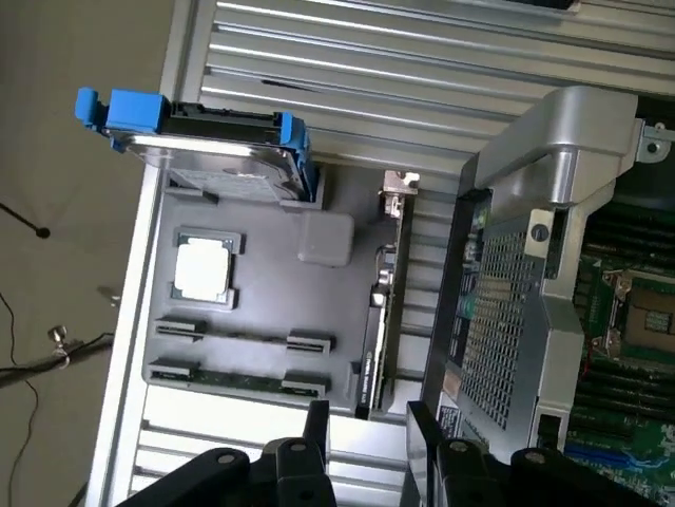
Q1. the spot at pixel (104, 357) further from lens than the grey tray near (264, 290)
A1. Yes.

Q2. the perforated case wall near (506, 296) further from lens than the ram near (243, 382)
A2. No.

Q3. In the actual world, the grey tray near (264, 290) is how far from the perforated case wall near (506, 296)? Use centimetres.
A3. 19.7 cm.

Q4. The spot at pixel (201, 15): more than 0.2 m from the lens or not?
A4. Yes.

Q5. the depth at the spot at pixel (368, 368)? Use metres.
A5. 0.282 m.

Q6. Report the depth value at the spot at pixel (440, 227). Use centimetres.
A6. 36.3 cm.

